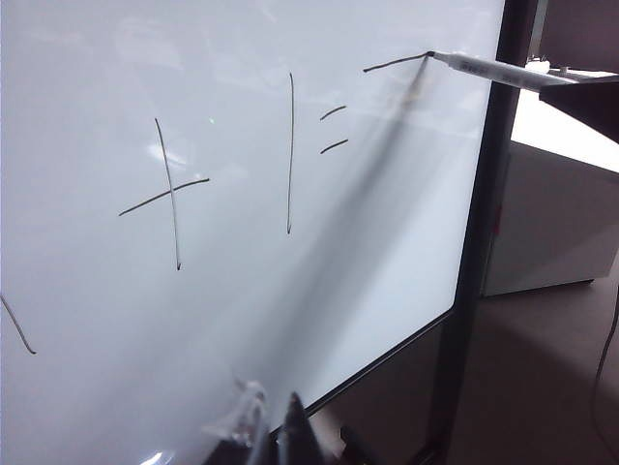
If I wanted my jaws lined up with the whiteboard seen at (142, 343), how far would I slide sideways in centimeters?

11.8 cm to the left

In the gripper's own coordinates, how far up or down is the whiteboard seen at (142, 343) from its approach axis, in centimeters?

14.3 cm down

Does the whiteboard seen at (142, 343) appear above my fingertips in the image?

yes

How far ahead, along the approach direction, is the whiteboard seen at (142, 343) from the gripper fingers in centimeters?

17.3 cm

